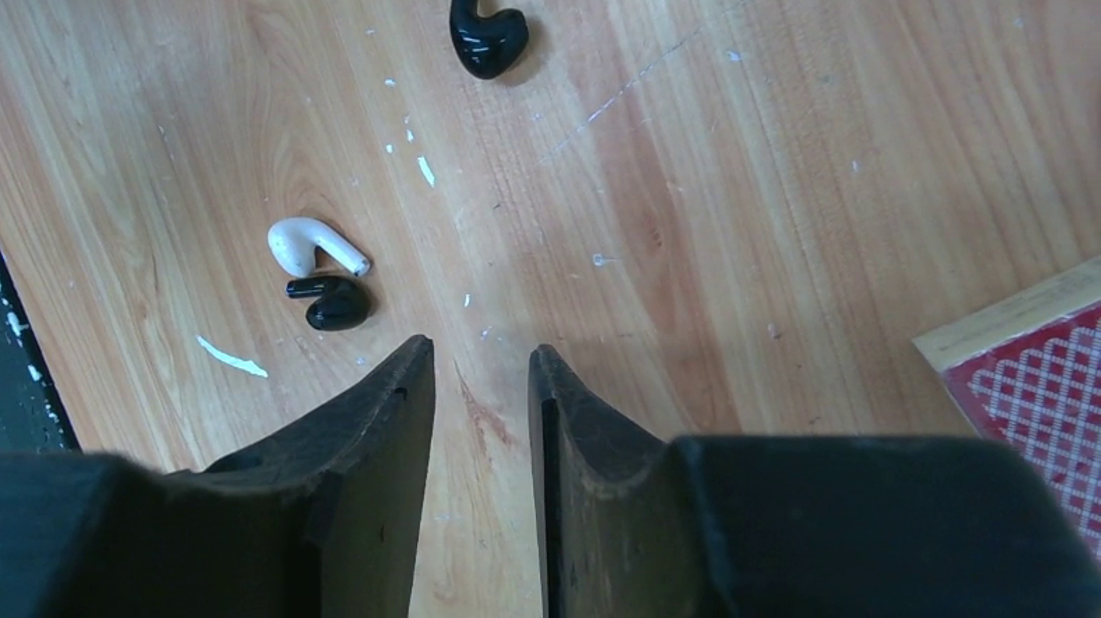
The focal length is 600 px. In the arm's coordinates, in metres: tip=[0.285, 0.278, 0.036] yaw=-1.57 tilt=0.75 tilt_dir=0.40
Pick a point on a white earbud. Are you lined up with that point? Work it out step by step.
White earbud: at (297, 235)
Spot straight below the gripper: (508, 330)
Error right in the image ~ -0.064 m
Error up in the image ~ 0.025 m
Image right, in the arm's axes = (cos(yaw), sin(yaw)) = (cos(-1.57), sin(-1.57)) = (0.001, -1.000)
Image up, in the arm's axes = (-sin(yaw), cos(yaw)) = (1.000, 0.001)
Move = error right * image right + error up * image up = -0.064 * (0.001, -1.000) + 0.025 * (1.000, 0.001) = (0.025, 0.064) m
Goal = tip + move = (0.285, 0.278) + (0.025, 0.064) = (0.310, 0.342) m
Distance to move = sqrt(0.025**2 + 0.064**2) = 0.069 m
Lined up (within 0.02 m)? 0.069 >= 0.02, so no
